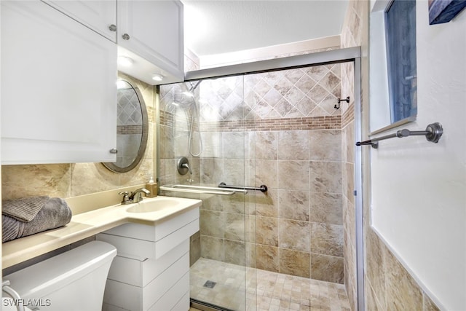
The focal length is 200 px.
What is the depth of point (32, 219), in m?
0.94
